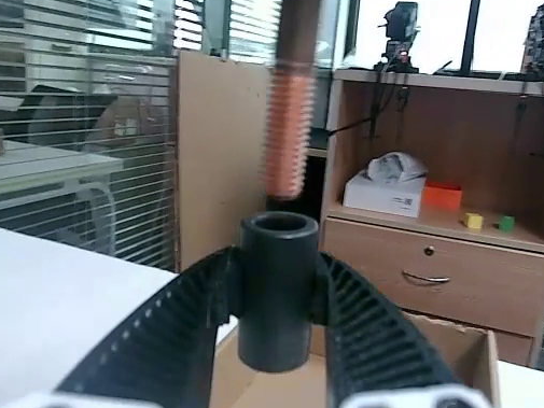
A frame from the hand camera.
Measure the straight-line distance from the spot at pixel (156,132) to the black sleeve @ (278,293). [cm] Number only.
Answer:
125.2
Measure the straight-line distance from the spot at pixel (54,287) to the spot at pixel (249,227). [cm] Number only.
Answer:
39.5
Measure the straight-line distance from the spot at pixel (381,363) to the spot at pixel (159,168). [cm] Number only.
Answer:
129.7
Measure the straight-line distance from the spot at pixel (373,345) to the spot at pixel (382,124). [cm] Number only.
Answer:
171.2
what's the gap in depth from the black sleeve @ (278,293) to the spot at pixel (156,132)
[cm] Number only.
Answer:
119.3
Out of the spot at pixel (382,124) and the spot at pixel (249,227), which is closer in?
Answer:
spot at pixel (249,227)
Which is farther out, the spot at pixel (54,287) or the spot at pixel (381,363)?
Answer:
spot at pixel (54,287)
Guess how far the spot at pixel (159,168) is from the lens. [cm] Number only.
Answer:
133.9
